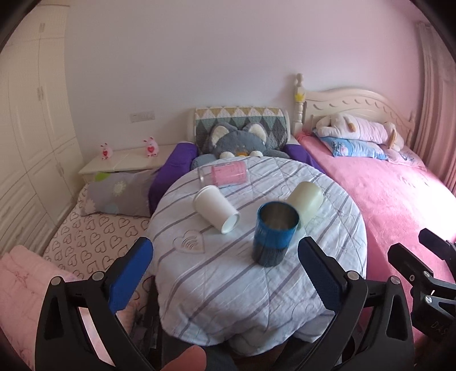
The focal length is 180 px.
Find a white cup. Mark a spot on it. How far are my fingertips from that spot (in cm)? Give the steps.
Where the fingertips would meet: pixel (223, 233), depth ≈ 13.1 cm
White cup: pixel (215, 209), depth ≈ 35.9 cm
Forward = object depth - fingertip depth = 35.9 - 13.1 = 22.8 cm
Right of the fingertips ≈ -1.7 cm
Down from the fingertips ≈ 0.9 cm
Distance = √(forward² + right² + down²) = √(22.8² + (-1.7)² + 0.9²) = 22.9 cm
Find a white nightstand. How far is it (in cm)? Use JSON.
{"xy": [125, 163], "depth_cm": 128.5}
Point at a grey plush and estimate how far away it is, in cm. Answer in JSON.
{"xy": [236, 140], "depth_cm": 109.9}
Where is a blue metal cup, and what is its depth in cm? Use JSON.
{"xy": [274, 234], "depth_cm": 24.0}
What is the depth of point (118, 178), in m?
1.11
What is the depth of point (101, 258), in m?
0.75
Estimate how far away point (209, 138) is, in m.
1.18
